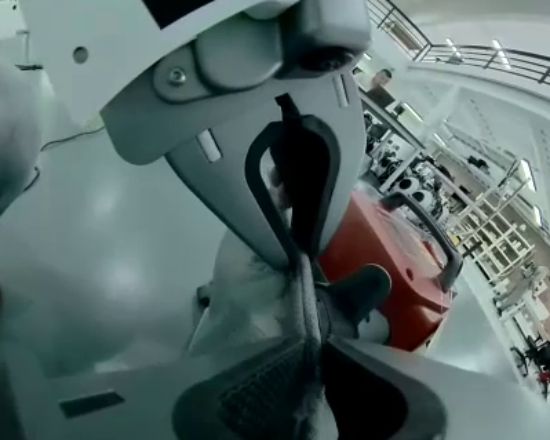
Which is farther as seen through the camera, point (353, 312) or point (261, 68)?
point (353, 312)

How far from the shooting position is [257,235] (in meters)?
0.135

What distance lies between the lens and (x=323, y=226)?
0.145 m

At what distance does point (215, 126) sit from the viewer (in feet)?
0.372

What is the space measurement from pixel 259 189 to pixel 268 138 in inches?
1.23

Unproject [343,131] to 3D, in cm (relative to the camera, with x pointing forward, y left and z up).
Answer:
(12.5, -4.3, 5.8)

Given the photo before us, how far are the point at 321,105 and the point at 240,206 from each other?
0.260 feet

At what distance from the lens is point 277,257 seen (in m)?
0.143

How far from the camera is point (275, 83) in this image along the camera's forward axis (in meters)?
0.109

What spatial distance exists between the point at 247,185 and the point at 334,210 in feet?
0.205

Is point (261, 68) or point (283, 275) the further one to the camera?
point (283, 275)

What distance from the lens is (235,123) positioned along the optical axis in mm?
115

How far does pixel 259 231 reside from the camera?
0.135 m

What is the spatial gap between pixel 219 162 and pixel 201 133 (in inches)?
0.76

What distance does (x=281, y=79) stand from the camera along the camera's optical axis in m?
0.109

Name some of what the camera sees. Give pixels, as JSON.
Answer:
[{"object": "red vacuum cleaner", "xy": [394, 242]}, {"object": "dust bag", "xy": [243, 288]}]

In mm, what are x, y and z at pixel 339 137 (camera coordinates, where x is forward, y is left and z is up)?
(125, -40, 54)
